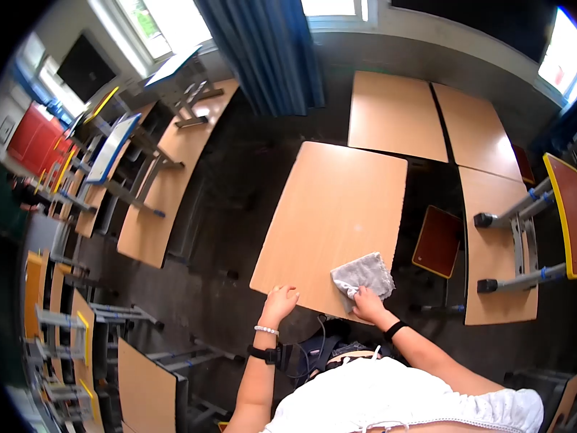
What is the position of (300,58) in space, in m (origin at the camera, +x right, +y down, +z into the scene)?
(0.048, -0.885, 1.014)

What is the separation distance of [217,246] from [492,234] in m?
1.68

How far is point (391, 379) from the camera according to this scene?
235mm

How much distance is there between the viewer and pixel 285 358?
0.43m

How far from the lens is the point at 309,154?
894 millimetres

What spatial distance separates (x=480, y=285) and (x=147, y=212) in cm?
150.4

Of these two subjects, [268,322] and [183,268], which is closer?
[268,322]

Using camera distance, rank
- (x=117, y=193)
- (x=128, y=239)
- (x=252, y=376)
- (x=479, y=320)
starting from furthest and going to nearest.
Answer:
(x=128, y=239) > (x=117, y=193) > (x=479, y=320) > (x=252, y=376)

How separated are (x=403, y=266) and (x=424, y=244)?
35.9 cm

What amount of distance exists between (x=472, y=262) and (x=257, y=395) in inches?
31.14

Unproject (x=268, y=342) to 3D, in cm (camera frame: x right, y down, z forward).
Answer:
(-4.6, 26.1, 40.9)

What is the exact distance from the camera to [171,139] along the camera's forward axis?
45.41 inches

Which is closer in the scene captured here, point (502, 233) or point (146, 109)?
point (502, 233)

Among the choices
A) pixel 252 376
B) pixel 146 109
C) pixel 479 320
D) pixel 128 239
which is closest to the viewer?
pixel 252 376

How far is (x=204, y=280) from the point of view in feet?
5.09

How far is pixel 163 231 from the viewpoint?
3.039 ft

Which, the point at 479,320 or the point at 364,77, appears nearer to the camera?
the point at 479,320

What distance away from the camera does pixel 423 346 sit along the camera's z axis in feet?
1.14

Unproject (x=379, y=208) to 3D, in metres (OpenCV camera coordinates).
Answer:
(0.321, -0.029, 0.743)

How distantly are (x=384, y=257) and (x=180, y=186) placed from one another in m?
0.95

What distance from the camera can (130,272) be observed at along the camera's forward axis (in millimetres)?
1679

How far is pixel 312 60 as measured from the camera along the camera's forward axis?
1.03 meters

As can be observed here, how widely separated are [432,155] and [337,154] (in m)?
0.42
